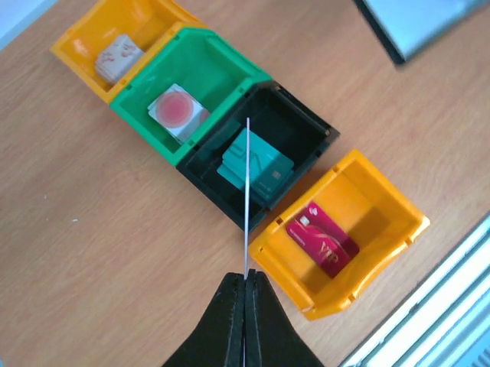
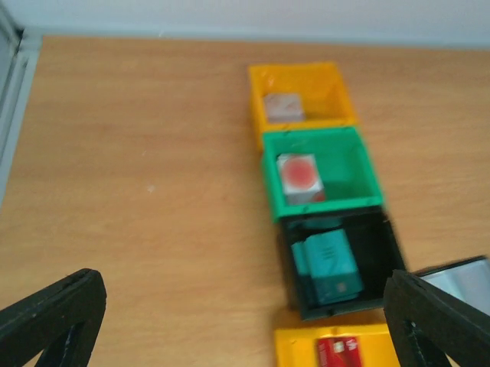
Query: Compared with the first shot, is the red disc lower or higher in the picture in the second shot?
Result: lower
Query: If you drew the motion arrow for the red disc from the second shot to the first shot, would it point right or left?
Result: left
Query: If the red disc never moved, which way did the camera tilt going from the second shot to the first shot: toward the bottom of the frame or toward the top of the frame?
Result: toward the bottom of the frame
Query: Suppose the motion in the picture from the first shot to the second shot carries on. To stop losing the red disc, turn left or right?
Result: right
